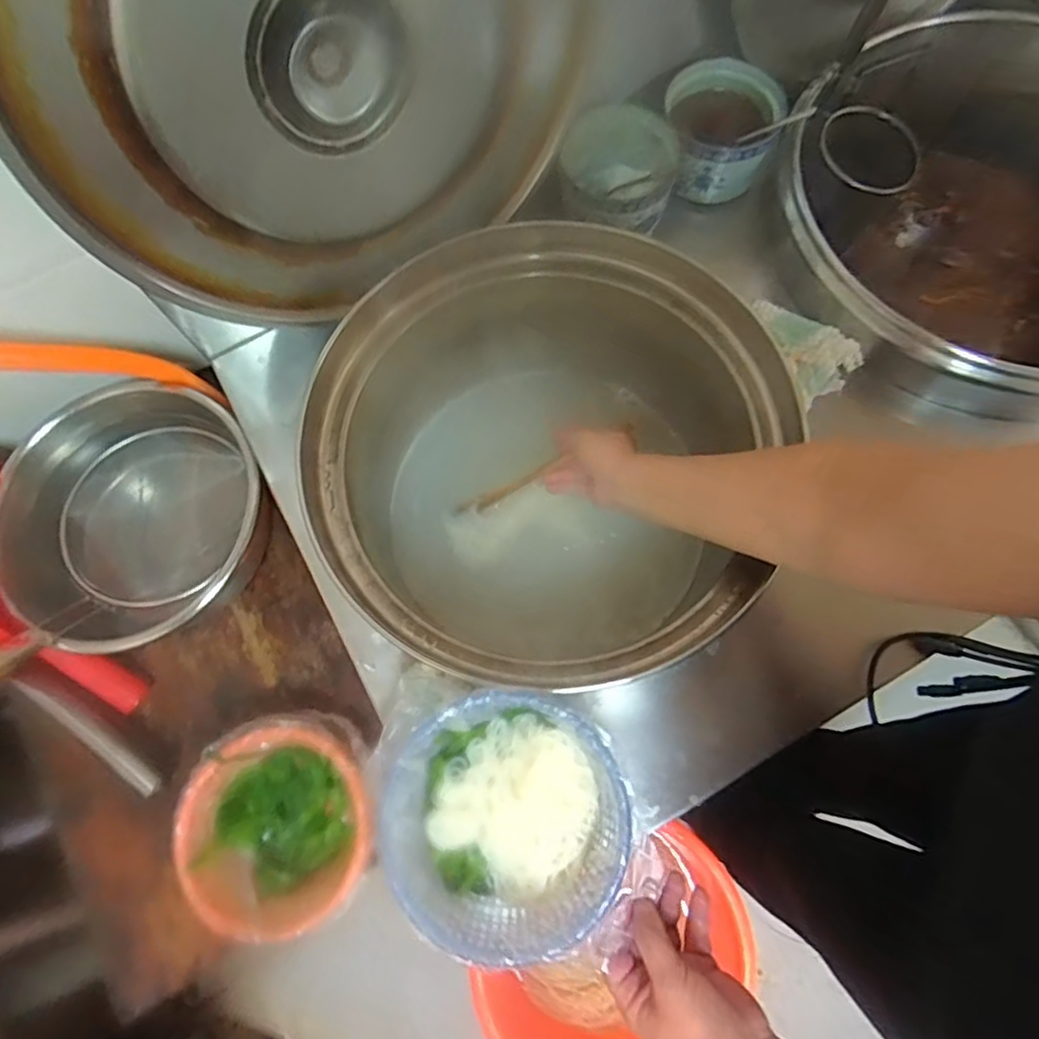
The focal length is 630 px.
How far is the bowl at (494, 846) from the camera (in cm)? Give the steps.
Edge pixels: (515, 690), (515, 971)
Actual size ≈ 21.9 cm
Size in the image = 971 - 690 = 281 px
Distance = focal length * actual size / size in the image = 630 * 21.9 / 281 = 49.1 cm
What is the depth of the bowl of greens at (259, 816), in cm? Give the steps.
Edge pixels: (272, 717), (272, 943)
Actual size ≈ 22.5 cm
Size in the image = 943 - 717 = 226 px
Distance = focal length * actual size / size in the image = 630 * 22.5 / 226 = 62.7 cm
